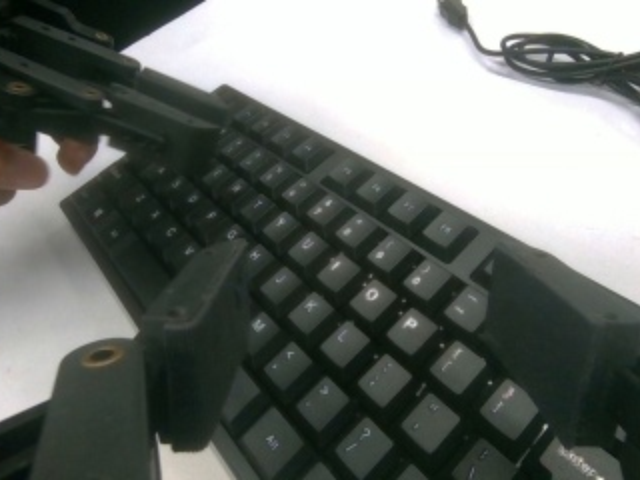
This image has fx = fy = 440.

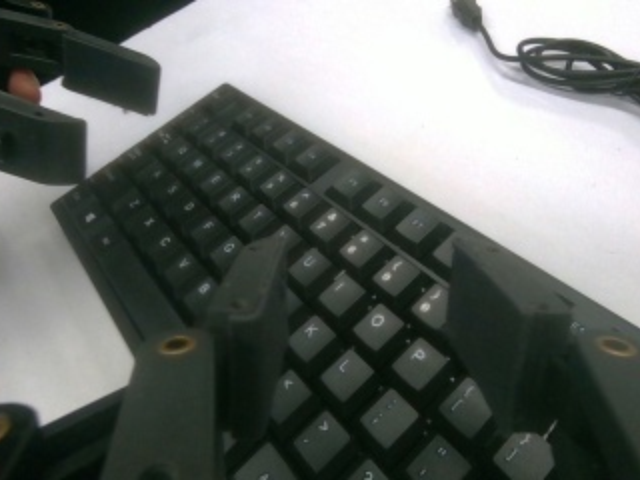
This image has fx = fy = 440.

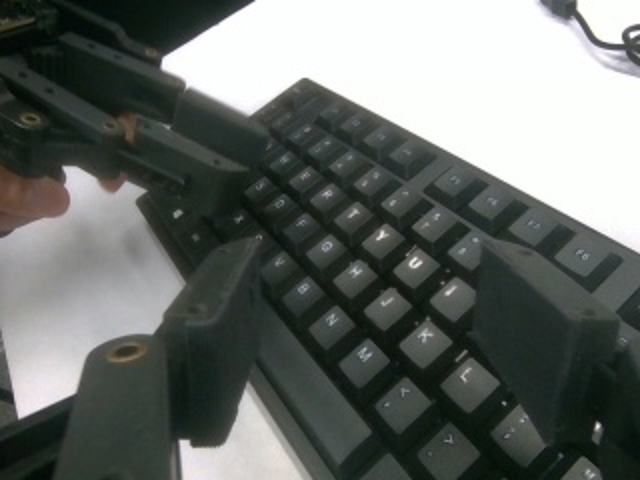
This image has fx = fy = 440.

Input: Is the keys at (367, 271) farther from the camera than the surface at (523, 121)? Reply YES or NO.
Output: NO
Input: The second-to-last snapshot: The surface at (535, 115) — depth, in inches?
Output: 8.8 inches
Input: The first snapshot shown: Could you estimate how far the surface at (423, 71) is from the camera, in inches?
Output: 11.0 inches
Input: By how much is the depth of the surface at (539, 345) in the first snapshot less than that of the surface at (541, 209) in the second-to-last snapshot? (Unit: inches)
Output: 4.3 inches
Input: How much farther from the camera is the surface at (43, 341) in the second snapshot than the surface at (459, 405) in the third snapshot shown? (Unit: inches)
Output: 3.1 inches
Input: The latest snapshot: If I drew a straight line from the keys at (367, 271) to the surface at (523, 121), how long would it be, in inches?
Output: 5.0 inches
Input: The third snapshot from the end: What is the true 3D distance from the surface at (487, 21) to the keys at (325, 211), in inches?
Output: 8.2 inches
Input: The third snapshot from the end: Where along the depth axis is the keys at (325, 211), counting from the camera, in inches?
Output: 7.5 inches
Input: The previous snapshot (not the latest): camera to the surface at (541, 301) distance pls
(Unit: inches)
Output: 2.8 inches
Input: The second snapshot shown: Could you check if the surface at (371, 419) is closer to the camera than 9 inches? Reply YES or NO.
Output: YES
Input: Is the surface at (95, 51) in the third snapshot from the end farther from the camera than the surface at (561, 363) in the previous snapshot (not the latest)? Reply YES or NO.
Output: YES
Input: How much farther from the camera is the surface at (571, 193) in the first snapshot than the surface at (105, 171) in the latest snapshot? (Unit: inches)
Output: 1.4 inches
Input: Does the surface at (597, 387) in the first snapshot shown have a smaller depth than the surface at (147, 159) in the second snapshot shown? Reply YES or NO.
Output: YES
